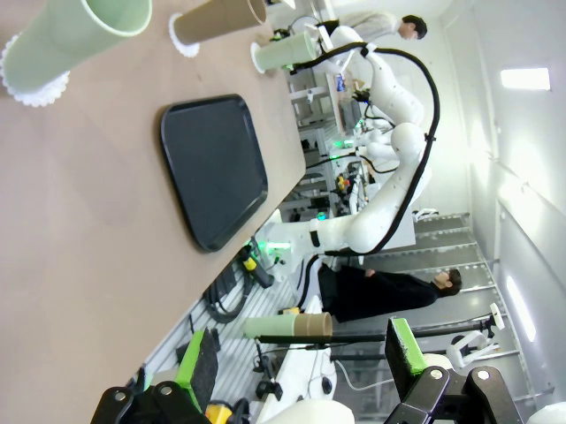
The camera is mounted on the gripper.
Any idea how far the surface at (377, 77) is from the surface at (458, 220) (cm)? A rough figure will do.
roughly 474 cm
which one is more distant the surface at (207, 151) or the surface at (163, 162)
the surface at (207, 151)
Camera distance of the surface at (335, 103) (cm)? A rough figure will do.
roughly 214 cm
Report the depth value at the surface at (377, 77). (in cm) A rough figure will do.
roughly 93 cm
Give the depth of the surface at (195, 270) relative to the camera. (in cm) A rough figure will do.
roughly 51 cm
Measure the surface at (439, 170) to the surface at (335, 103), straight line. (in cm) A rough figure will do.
roughly 331 cm
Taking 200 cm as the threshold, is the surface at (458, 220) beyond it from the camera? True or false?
true
